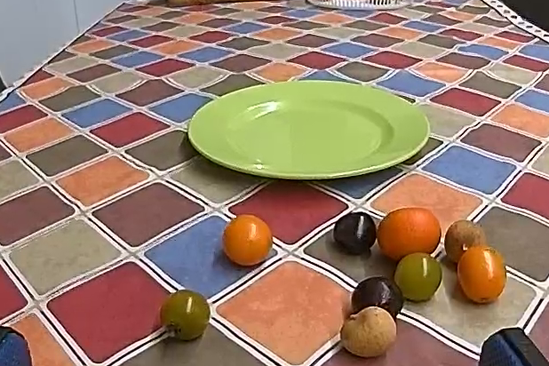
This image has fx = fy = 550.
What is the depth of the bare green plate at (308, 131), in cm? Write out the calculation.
True size ≈ 21.5 cm
Edge pixels: (186, 130), (429, 130)
Apparent size = 429 - 186 = 243 px
Depth = focal length × true size / apparent size = 550 × 21.5 / 243 = 48.7 cm
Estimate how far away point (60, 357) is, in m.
0.273
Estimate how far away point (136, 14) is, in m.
1.113
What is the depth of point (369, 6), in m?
1.036
